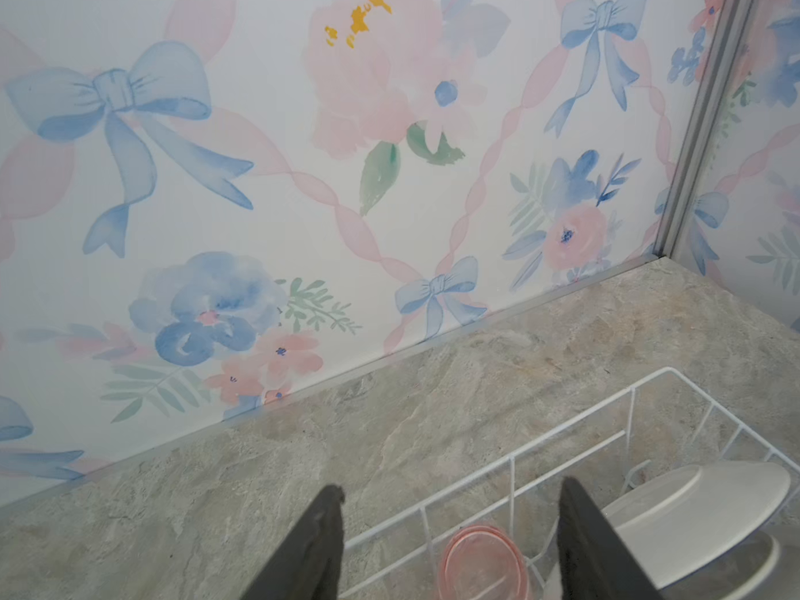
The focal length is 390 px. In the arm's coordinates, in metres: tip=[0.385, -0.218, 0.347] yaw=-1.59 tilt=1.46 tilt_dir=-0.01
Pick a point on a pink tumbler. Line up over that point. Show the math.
Pink tumbler: pixel (481, 574)
Spot straight below the gripper: below the picture
Gap right in the picture ≈ 0.018 m
Gap up in the picture ≈ 0.069 m
Picture right, in the arm's axes = (cos(yaw), sin(yaw)) = (cos(-1.59), sin(-1.59)) = (-0.019, -1.000)
Picture up, in the arm's axes = (-sin(yaw), cos(yaw)) = (1.000, -0.019)
Move = gap right * picture right + gap up * picture up = 0.018 * (-0.019, -1.000) + 0.069 * (1.000, -0.019) = (0.069, -0.019) m
New position = tip + move = (0.385, -0.218) + (0.069, -0.019) = (0.454, -0.237) m
Distance to move = sqrt(0.069^2 + (-0.019)^2) = 0.072 m
Lined up already (within 0.02 m)? 0.072 >= 0.02, so no
